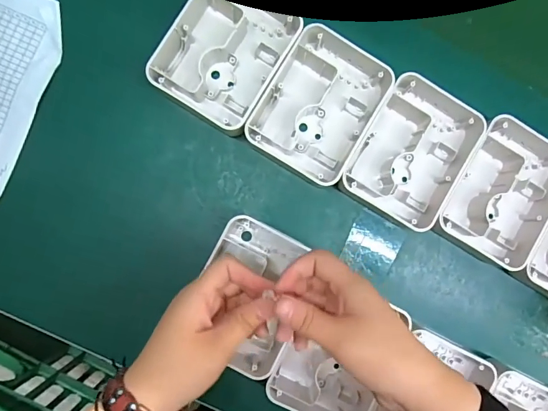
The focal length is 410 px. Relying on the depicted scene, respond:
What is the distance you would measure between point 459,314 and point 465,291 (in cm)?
2.5

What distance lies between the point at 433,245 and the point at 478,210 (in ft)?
0.19

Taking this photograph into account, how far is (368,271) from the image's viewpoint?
411 millimetres

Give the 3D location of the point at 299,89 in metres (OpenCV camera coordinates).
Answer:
(0.026, -0.115, 0.403)

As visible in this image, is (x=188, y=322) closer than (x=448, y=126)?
Yes

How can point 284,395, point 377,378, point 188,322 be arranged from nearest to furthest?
point 377,378
point 188,322
point 284,395

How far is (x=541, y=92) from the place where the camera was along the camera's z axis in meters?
0.43

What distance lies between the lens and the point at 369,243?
411 mm

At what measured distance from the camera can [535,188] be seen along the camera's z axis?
39.8 centimetres

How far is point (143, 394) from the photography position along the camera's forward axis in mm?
254

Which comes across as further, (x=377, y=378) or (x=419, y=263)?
(x=419, y=263)

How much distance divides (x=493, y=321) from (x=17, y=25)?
553 millimetres

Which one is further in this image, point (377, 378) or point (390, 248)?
point (390, 248)

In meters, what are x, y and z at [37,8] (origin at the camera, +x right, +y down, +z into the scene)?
(-0.215, -0.181, 0.392)

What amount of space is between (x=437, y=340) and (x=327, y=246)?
0.486 feet

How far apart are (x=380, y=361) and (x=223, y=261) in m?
0.12

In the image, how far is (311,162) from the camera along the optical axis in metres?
0.40

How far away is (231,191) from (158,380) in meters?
0.20

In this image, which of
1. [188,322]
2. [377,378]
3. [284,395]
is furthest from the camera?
[284,395]

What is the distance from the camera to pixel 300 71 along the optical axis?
403 millimetres

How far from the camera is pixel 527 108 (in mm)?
434

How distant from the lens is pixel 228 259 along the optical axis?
289 mm

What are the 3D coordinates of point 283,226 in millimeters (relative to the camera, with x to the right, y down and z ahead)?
(10, 21, 416)
